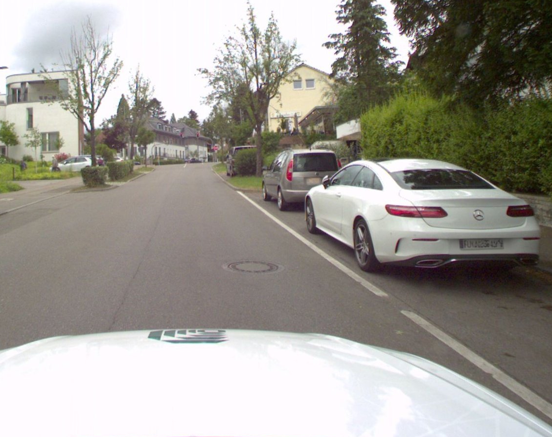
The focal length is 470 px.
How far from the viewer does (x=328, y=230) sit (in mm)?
8205

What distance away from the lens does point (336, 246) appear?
318 inches

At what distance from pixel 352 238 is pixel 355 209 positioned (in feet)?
1.62

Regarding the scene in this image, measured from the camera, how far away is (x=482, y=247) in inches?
226

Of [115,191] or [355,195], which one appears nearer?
[355,195]

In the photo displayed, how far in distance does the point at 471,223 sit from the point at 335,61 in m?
18.4

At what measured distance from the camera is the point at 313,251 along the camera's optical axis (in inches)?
306

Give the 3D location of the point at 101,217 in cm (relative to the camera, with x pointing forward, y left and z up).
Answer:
(1159, 448, -2)

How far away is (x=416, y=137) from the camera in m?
12.9

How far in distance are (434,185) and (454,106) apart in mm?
6342

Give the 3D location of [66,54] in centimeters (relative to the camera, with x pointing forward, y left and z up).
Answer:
(2048, 1000, 762)

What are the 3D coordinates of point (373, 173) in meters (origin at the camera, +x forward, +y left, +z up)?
(6.89, -1.26, 0.63)

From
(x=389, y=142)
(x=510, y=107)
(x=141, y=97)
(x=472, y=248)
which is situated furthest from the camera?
(x=141, y=97)

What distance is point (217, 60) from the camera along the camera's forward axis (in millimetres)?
21562

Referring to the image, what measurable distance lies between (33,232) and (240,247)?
4766 millimetres

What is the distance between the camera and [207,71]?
21910 mm

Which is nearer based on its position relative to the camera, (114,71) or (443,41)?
(443,41)

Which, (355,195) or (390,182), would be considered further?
(355,195)

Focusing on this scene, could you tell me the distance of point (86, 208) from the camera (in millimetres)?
13762

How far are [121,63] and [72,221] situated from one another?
11.9 m

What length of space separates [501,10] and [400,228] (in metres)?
4.74

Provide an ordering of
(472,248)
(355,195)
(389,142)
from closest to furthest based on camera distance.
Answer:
(472,248), (355,195), (389,142)

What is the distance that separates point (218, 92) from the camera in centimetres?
2385
